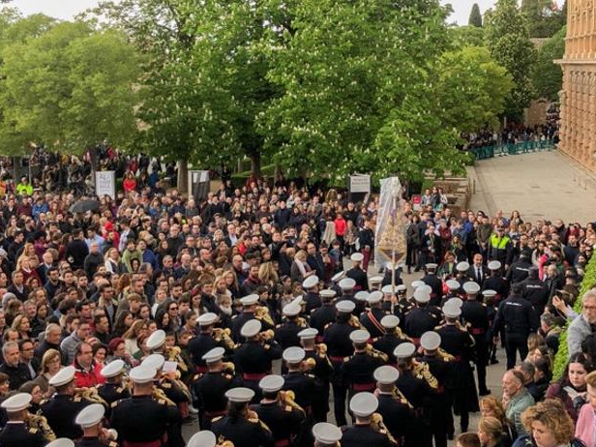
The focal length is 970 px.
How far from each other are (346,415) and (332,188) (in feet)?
63.4

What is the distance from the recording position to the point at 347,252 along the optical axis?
25.9 metres

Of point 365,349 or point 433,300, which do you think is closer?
point 365,349

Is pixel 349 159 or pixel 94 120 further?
pixel 94 120

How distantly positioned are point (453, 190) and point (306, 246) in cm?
2463

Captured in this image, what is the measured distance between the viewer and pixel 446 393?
39.3 feet

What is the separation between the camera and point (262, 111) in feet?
110

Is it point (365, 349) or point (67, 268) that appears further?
point (67, 268)

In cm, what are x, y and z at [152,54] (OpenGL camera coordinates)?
(-597, 697, -4026)

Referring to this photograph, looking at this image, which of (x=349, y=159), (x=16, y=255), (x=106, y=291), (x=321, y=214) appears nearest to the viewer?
(x=106, y=291)

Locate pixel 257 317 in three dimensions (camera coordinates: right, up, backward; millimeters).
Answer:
(-533, -1271, -13319)

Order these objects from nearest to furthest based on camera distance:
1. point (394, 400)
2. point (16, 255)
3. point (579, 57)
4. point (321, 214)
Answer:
point (394, 400)
point (16, 255)
point (321, 214)
point (579, 57)

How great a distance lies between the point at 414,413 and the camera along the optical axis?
10273 mm

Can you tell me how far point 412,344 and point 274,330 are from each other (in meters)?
3.48

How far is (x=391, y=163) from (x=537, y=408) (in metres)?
25.0

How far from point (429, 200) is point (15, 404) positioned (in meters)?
21.2

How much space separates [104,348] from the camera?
1225 cm

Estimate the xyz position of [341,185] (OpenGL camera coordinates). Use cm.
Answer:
(143, 126, -3200)

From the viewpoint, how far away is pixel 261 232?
23.4m

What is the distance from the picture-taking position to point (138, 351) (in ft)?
40.6

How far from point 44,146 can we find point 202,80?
12.9m

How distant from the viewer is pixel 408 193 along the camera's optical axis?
36.2 metres

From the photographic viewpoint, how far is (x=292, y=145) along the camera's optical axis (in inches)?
1254
